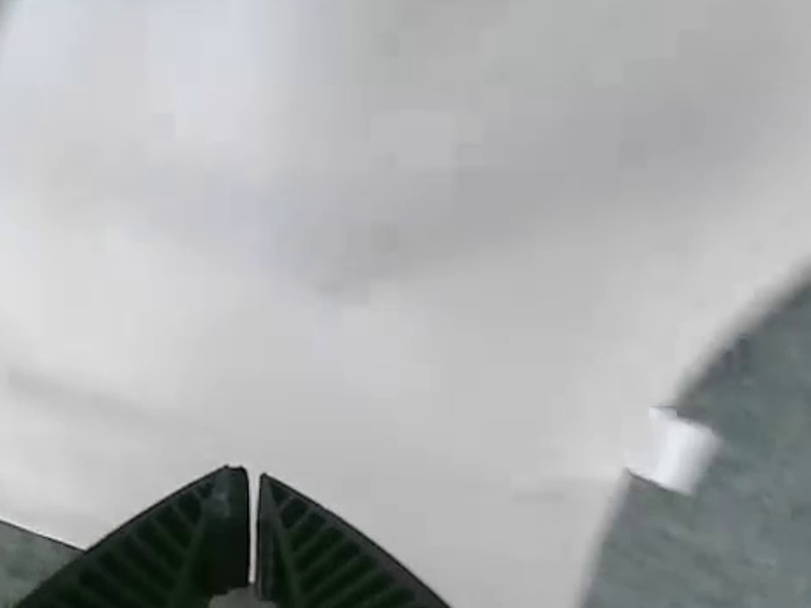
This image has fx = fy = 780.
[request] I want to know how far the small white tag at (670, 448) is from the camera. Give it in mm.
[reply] 185
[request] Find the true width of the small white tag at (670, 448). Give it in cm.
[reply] 1.6
